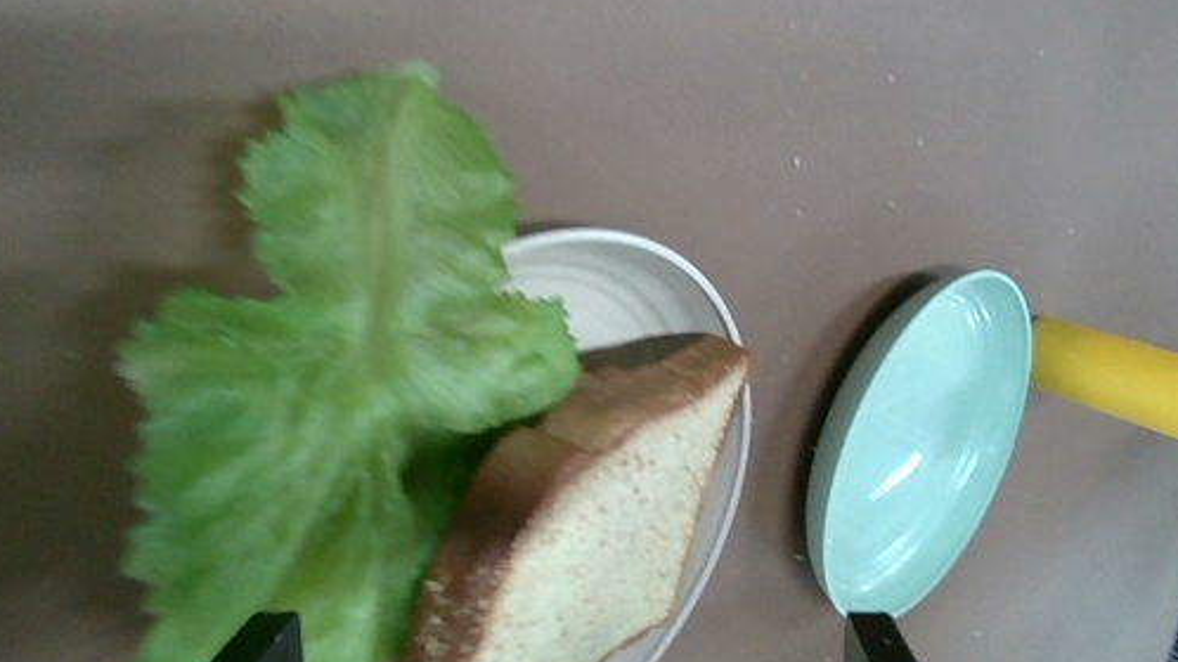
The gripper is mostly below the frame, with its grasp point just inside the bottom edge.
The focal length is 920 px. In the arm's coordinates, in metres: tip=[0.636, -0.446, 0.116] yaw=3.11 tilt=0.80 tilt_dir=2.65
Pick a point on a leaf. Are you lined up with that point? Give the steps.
Leaf: at (341, 393)
Going straight down, the gripper lands at: (376, 463)
Error right in the picture ≈ -0.004 m
Error up in the picture ≈ 0.018 m
Picture right, in the arm's axes = (cos(yaw), sin(yaw)) = (cos(3.11), sin(3.11)) = (-1.000, 0.032)
Picture up, in the arm's axes = (-sin(yaw), cos(yaw)) = (-0.032, -1.000)
Move = error right × picture right + error up × picture up = -0.004 × (-1.000, 0.032) + 0.018 × (-0.032, -1.000) = (0.003, -0.018) m
New position = tip + move = (0.636, -0.446) + (0.003, -0.018) = (0.639, -0.464) m
Distance to move = √(0.003² + (-0.018)²) = 0.018 m
Lined up (within 0.02 m)? 0.018 < 0.02, so yes
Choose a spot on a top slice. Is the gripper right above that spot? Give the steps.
Top slice: at (578, 561)
Going straight down, the gripper lands at: (376, 463)
Error right in the picture ≈ 0.042 m
Error up in the picture ≈ -0.043 m
Picture right, in the arm's axes = (cos(yaw), sin(yaw)) = (cos(3.11), sin(3.11)) = (-1.000, 0.032)
Picture up, in the arm's axes = (-sin(yaw), cos(yaw)) = (-0.032, -1.000)
Move = error right × picture right + error up × picture up = 0.042 × (-1.000, 0.032) + (-0.043) × (-0.032, -1.000) = (-0.041, 0.044) m
New position = tip + move = (0.636, -0.446) + (-0.041, 0.044) = (0.595, -0.402) m
Distance to move = √((-0.041)² + 0.044²) = 0.060 m
Lined up (within 0.02 m)? 0.060 ≥ 0.02, so no
